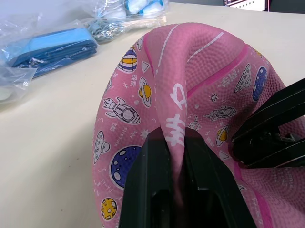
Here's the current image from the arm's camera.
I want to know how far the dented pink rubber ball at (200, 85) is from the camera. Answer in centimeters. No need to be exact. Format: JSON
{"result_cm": 10}
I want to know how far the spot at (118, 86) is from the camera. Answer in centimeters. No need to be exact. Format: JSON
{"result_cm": 12}
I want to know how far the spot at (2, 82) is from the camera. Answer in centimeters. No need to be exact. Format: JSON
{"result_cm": 32}
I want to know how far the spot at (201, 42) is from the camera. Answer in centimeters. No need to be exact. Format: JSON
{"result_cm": 9}
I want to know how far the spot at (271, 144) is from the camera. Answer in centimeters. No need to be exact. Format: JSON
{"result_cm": 10}
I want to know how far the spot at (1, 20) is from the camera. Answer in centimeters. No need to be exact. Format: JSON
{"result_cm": 48}
